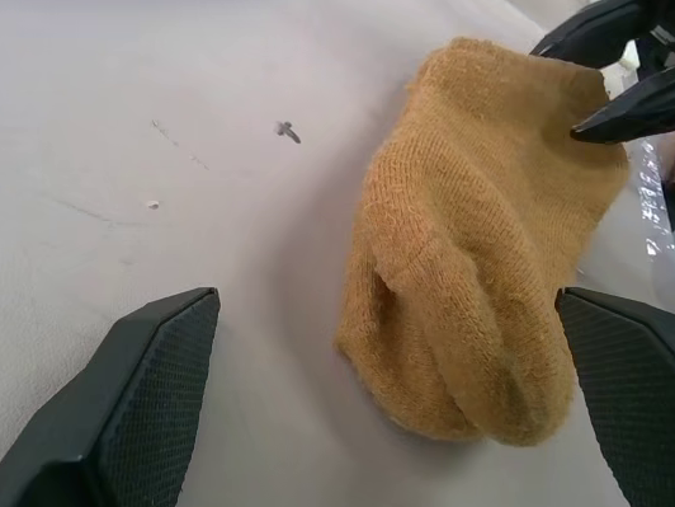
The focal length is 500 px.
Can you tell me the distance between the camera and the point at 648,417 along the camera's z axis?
0.070 m

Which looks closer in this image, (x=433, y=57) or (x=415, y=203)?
(x=415, y=203)

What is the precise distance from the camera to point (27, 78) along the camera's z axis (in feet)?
0.388

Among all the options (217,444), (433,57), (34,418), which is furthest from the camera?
(433,57)

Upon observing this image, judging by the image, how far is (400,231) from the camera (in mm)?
106

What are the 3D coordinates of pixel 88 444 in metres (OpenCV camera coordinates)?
(-0.028, 0.022, 0.056)

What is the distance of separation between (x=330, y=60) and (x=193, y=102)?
0.065 m

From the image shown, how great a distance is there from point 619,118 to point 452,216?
4.15 inches

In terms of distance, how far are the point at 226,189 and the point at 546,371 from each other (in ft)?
0.278

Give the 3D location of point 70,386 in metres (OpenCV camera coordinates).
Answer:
(-0.035, 0.018, 0.066)

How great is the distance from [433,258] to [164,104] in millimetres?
84

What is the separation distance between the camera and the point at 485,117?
0.569 ft

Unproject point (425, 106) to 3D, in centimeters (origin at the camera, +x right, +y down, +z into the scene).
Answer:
(2.7, -4.5, 15.4)

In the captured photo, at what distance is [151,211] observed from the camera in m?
0.113

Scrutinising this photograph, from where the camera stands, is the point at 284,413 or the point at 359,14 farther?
the point at 359,14

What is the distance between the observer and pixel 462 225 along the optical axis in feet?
0.380

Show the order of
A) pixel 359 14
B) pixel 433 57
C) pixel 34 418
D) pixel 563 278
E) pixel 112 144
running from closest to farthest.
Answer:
pixel 34 418 → pixel 112 144 → pixel 563 278 → pixel 433 57 → pixel 359 14

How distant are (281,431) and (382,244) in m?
0.043

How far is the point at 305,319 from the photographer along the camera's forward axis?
0.114 metres

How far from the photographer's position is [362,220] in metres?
0.113

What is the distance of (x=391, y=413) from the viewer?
0.350 feet

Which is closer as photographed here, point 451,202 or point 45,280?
point 45,280
